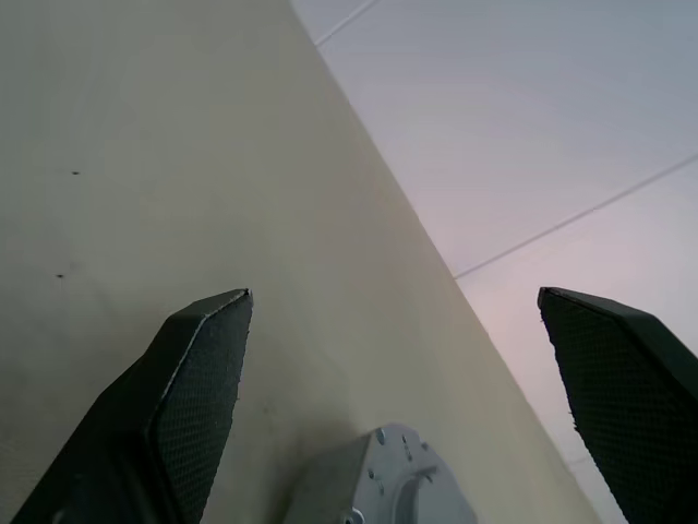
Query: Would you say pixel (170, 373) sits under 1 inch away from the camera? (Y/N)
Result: N
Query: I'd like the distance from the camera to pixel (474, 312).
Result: The depth is 29 inches.
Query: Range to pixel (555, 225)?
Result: 26 inches, roughly.
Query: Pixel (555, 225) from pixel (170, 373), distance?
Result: Approximately 28 inches.
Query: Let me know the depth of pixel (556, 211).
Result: The depth is 26 inches.
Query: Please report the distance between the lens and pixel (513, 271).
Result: Depth: 28 inches.
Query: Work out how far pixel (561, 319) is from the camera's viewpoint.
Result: 4 inches, roughly.
